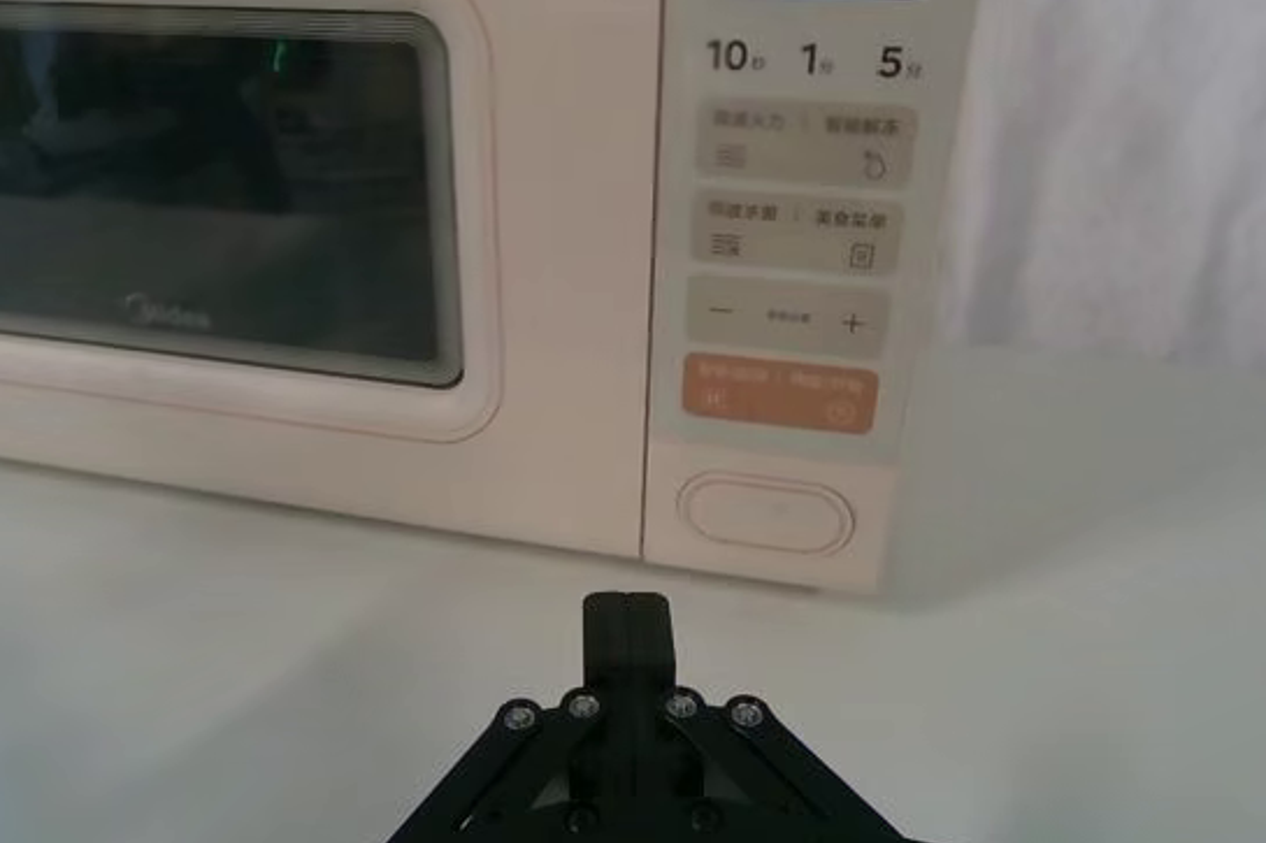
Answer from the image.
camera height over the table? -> 24 cm.
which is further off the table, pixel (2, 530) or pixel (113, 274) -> Pixel (113, 274).
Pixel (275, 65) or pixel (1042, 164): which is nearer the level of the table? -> Pixel (1042, 164).
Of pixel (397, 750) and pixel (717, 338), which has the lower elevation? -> Pixel (397, 750).
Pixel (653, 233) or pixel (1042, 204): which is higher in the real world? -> Pixel (653, 233).
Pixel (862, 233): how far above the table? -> 14 cm.
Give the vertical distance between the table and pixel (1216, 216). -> 5 cm.
